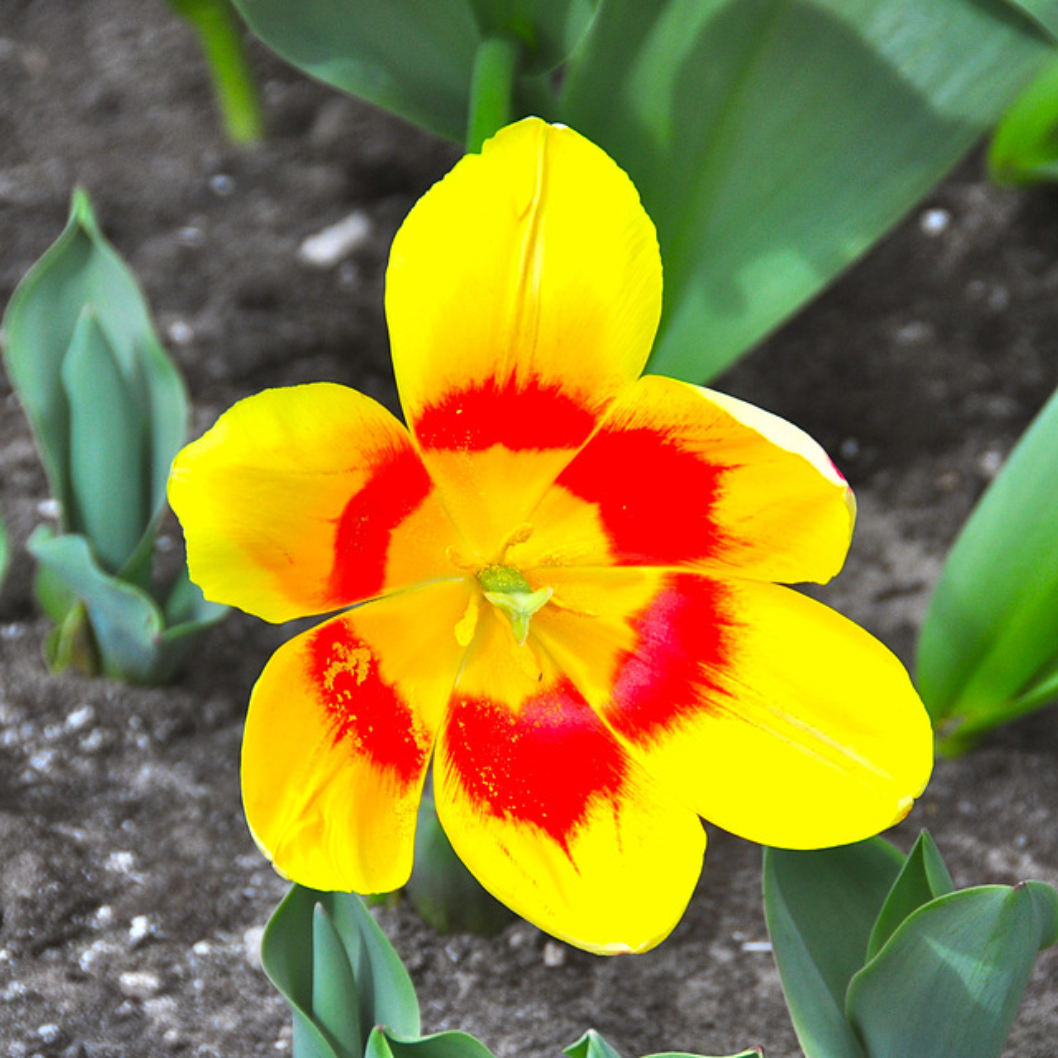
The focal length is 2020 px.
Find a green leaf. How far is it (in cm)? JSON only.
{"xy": [103, 445], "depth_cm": 38.0}
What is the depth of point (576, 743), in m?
0.314
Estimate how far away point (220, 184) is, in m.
0.537
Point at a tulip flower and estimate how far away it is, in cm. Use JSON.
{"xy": [541, 582], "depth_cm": 32.1}
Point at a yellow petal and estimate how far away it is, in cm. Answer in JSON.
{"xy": [518, 311], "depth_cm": 29.4}
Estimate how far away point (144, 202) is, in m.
0.529
